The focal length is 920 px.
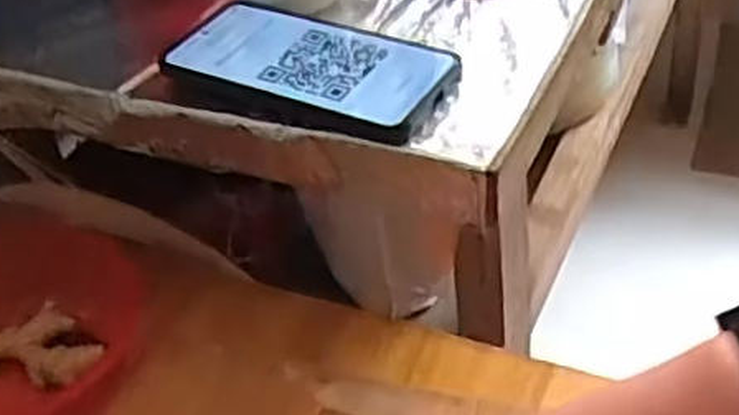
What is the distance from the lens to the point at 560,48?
1.726 ft

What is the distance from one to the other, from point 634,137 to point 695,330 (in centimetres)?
47.4

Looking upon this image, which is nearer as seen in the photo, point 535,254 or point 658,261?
point 535,254

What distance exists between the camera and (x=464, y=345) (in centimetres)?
61.6

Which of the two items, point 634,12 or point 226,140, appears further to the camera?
point 634,12

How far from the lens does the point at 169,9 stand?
65.4cm

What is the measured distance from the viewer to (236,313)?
0.650 meters

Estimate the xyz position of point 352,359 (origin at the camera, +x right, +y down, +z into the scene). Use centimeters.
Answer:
(-1.1, 10.3, 62.8)

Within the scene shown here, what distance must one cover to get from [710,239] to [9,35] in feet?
3.775

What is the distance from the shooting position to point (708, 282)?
1427 millimetres

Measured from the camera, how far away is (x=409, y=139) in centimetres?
47.3

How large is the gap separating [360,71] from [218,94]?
80mm

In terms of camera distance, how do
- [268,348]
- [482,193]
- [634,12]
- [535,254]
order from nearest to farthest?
[482,193] < [268,348] < [535,254] < [634,12]

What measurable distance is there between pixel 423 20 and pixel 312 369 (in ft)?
0.778

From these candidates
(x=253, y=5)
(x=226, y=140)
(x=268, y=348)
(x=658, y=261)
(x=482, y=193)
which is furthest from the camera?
(x=658, y=261)

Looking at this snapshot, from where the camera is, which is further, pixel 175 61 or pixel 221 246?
pixel 221 246

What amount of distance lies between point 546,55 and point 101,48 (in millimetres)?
295

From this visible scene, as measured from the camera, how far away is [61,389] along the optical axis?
0.625 meters

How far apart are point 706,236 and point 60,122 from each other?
112.5 centimetres

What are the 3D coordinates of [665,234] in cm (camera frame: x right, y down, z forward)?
(46.6, 4.3, 142.7)

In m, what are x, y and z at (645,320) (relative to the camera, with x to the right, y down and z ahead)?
(0.431, 0.177, 1.420)

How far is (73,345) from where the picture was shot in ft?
2.114

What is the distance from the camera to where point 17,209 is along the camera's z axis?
2.566 ft
